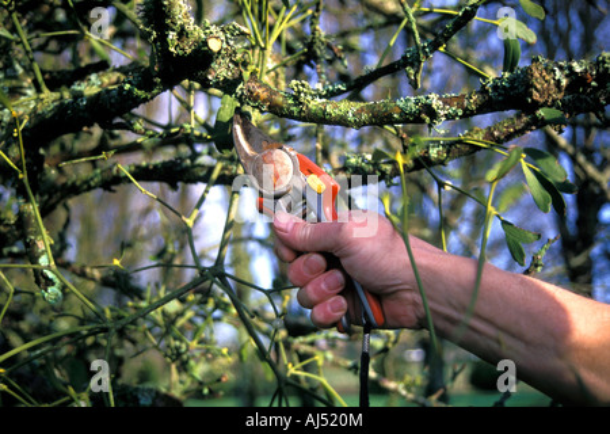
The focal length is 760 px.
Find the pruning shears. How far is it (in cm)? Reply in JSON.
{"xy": [296, 195], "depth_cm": 61.6}
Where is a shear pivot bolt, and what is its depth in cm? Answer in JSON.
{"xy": [273, 170], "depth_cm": 60.3}
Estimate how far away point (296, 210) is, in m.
0.623
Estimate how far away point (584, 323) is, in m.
0.542
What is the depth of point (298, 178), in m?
0.606
